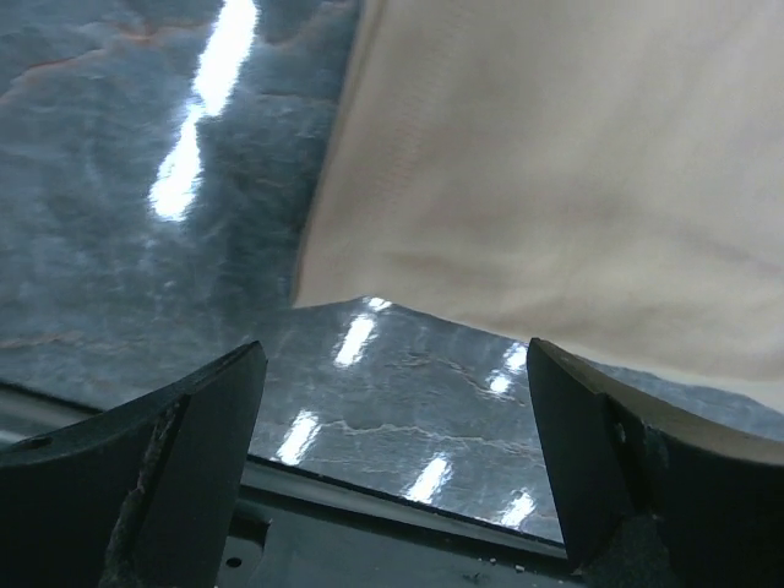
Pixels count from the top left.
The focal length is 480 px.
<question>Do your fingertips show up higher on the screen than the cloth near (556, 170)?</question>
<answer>No</answer>
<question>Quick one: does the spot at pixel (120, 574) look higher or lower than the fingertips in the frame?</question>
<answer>Lower</answer>
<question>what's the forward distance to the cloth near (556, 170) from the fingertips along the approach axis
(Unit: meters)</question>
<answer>Around 0.048 meters</answer>
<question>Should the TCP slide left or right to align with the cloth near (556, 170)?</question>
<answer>Right</answer>
